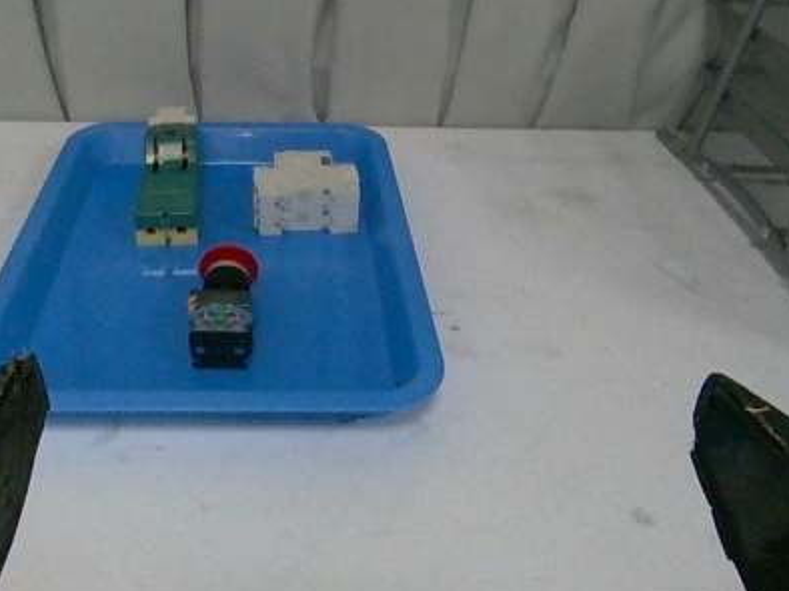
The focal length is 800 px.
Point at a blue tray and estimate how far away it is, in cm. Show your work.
Position in the image: (81, 297)
Opposite edges: (2, 267), (416, 271)
Apparent size = √((416 − 2)² + (271 − 267)²) = 414 px
Real size ≈ 26.1 cm
Depth = focal length × real size / apparent size = 800 × 26.1 / 414 = 50.4 cm
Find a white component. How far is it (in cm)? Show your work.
Position in the image: (309, 191)
Opposite edges: (255, 193), (359, 193)
Apparent size = 359 − 255 = 104 px
Real size ≈ 7.5 cm
Depth = focal length × real size / apparent size = 800 × 7.5 / 104 = 57.7 cm
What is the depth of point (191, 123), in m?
0.644
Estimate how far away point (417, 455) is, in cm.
42.3
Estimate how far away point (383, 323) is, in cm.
50.8
